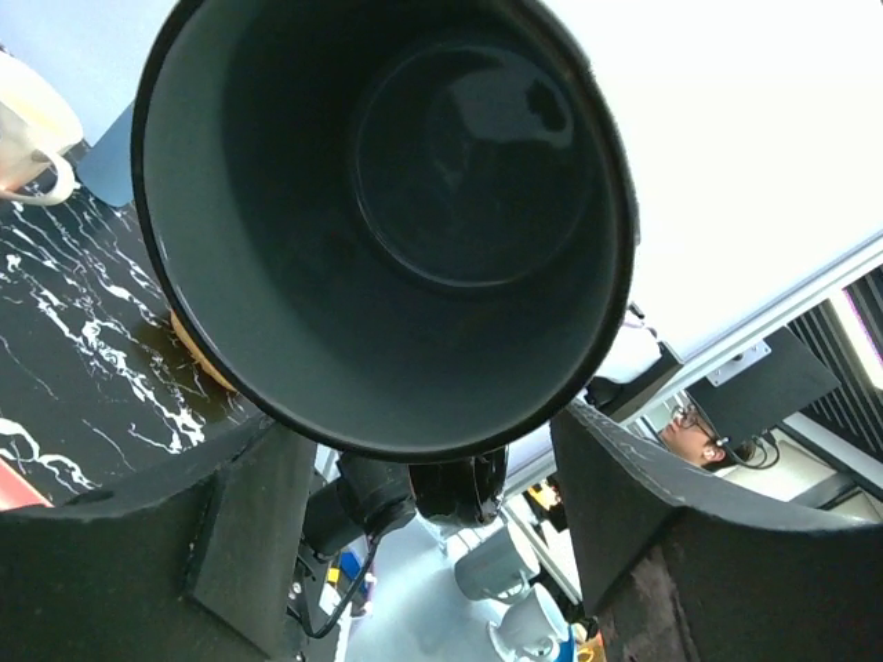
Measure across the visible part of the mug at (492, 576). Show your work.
Physical size: about 12.1 cm
Endpoints: (466, 596), (532, 547)
Size in the image = sqrt((532 - 466)^2 + (596 - 547)^2) = 82 px
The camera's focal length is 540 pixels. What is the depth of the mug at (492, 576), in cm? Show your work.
Depth = focal length * physical size / size in the image = 540 * 12.1 / 82 = 79.7 cm
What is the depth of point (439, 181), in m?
0.14
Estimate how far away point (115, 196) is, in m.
0.61
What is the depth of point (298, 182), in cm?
13.0
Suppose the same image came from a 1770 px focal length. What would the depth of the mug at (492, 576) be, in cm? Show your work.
Depth = focal length * physical size / size in the image = 1770 * 12.1 / 82 = 261.2 cm
